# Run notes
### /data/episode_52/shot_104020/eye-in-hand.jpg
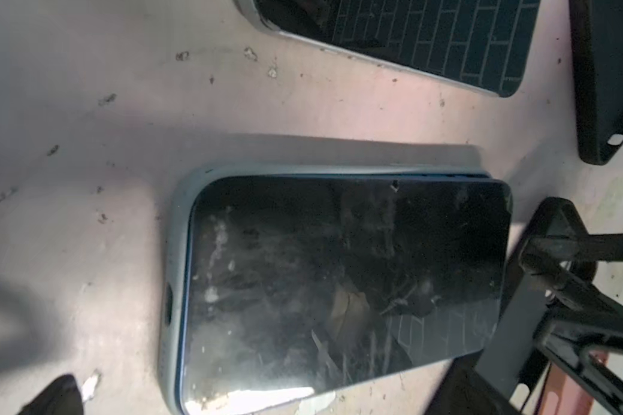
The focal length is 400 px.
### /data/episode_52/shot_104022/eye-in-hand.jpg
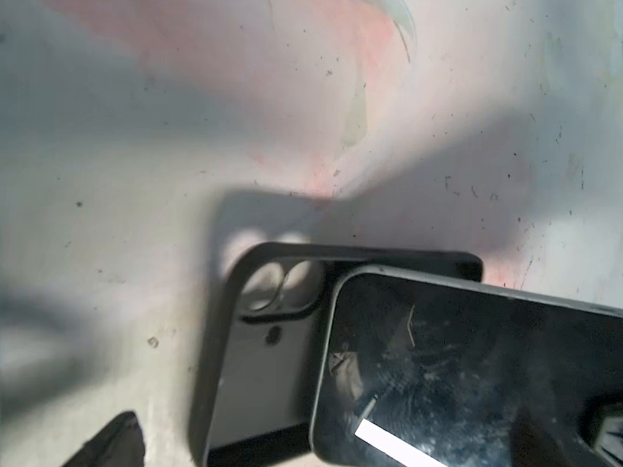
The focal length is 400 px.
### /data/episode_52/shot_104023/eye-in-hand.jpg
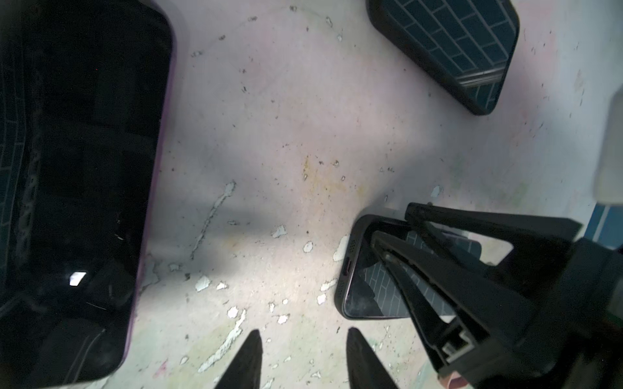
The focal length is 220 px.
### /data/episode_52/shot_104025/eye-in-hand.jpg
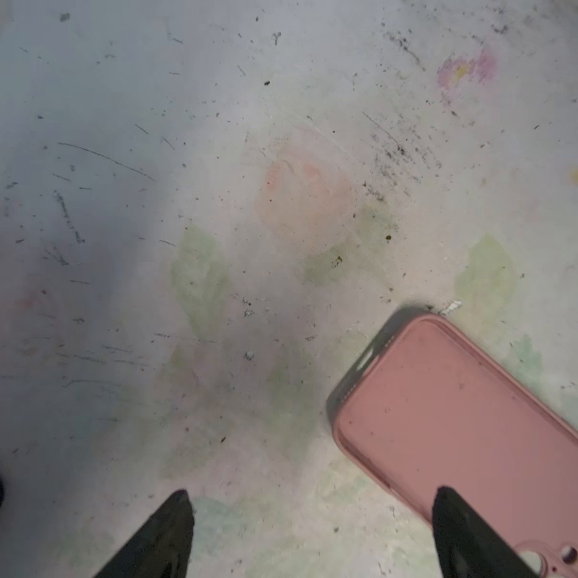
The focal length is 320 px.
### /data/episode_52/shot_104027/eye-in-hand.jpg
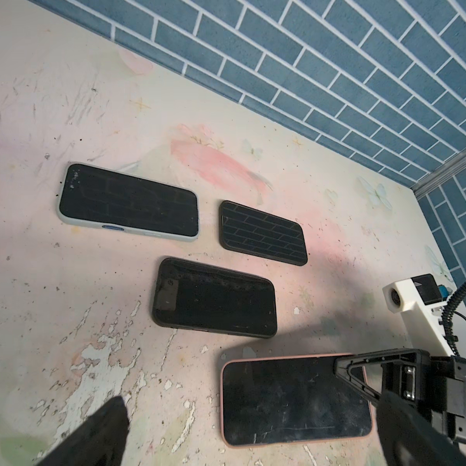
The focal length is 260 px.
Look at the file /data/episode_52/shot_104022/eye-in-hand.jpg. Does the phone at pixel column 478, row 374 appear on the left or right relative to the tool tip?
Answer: right
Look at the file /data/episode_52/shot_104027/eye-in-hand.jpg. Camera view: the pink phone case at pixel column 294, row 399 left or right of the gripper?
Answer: right
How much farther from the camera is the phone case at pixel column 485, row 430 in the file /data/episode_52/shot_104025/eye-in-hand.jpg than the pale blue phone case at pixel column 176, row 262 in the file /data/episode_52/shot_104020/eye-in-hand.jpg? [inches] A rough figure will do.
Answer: 2
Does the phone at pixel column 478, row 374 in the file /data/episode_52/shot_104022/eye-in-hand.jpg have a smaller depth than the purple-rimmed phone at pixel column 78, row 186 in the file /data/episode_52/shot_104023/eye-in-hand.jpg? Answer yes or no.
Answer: No.
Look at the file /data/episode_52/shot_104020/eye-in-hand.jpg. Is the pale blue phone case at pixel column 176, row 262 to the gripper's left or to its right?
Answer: left
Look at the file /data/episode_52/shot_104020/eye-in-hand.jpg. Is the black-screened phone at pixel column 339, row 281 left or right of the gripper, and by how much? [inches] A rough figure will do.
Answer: 1 right
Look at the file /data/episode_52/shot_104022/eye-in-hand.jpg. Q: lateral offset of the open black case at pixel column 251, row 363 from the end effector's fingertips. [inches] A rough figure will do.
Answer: 1 left
